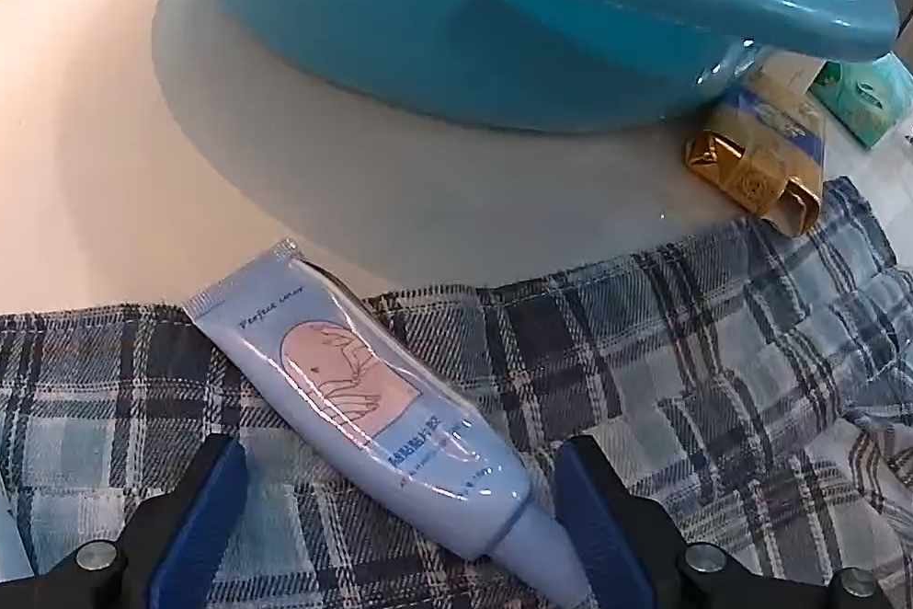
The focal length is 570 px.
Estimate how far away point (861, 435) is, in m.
0.143
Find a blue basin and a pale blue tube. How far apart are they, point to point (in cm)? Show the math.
Blue basin: at (435, 0), depth ~ 12.1 cm
Pale blue tube: at (322, 361), depth ~ 12.5 cm
Difference in the image plane ~ 8.8 cm
Depth difference = 12.5 - 12.1 = 0.4 cm
Straight-line distance = sqrt(difference in the image plane**2 + depth difference**2) = sqrt(8.8**2 + 0.4**2) = 8.8 cm
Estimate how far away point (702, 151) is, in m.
0.184
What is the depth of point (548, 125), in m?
0.179
